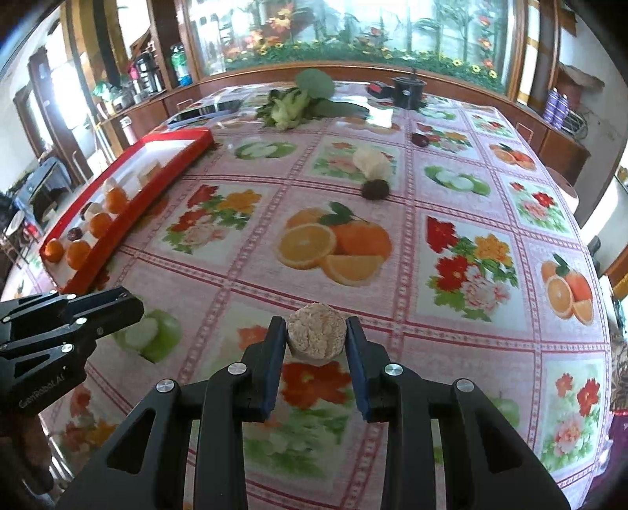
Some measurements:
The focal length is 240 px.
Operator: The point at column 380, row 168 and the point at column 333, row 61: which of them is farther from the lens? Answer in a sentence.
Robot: Of the point at column 380, row 168 and the point at column 333, row 61, the more remote from the camera is the point at column 333, row 61.
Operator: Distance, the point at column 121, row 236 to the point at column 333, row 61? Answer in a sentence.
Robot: The point at column 121, row 236 and the point at column 333, row 61 sit about 124.0cm from each other.
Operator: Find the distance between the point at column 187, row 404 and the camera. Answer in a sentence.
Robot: In this image, the depth of the point at column 187, row 404 is roughly 6.1cm.
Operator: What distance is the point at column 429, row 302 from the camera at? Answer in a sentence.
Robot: The point at column 429, row 302 sits 14.9cm from the camera.
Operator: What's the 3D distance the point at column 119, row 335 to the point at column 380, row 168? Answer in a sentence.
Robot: The point at column 119, row 335 and the point at column 380, row 168 sit about 27.7cm from each other.
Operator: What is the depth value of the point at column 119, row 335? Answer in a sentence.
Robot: The point at column 119, row 335 sits 14.4cm from the camera.
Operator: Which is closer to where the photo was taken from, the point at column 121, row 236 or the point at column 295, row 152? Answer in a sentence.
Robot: Between the point at column 121, row 236 and the point at column 295, row 152, the one more in the foreground is the point at column 121, row 236.
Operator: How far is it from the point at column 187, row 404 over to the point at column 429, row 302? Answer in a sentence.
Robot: The straight-line distance between the point at column 187, row 404 and the point at column 429, row 302 is 15.1cm.
